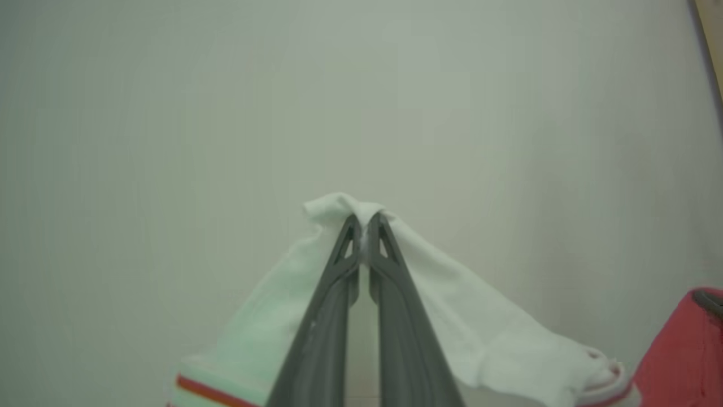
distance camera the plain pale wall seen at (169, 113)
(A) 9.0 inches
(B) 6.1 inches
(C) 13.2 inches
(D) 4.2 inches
C
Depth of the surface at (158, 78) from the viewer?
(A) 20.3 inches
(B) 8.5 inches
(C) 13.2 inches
C
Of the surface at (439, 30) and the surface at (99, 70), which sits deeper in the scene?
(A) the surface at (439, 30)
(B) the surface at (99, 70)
A
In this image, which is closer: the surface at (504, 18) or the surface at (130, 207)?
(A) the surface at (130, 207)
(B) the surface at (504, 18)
A
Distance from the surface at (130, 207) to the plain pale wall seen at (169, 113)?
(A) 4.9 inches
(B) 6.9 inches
A
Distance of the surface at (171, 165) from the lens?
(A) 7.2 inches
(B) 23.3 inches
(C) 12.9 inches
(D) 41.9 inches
C
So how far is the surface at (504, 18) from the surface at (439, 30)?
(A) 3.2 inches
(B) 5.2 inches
B
